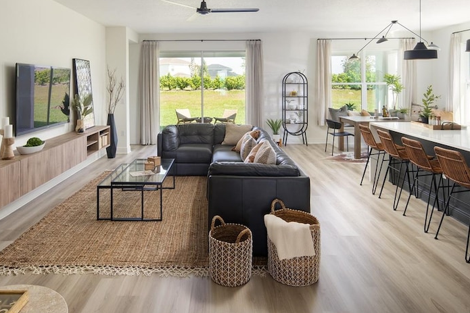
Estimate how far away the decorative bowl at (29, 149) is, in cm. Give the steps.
Edges: (17, 150), (44, 147)
Actual span ≈ 30.2 cm
Apparent span = √((44 - 17)² + (150 - 147)²) = 27 px
Focal length ≈ 390 px
Depth = focal length × actual span / apparent span = 390 × 30.2 / 27 = 436.2 cm
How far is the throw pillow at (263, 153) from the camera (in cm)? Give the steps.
Edges: (265, 139), (265, 164)
Actual span ≈ 24.5 cm
Apparent span = 164 - 139 = 25 px
Depth = focal length × actual span / apparent span = 390 × 24.5 / 25 = 382.2 cm
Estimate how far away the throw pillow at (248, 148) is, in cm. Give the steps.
Edges: (255, 139), (240, 158)
Actual span ≈ 32.5 cm
Apparent span = √((255 - 240)² + (158 - 139)²) = 24 px
Depth = focal length × actual span / apparent span = 390 × 32.5 / 24 = 528.1 cm
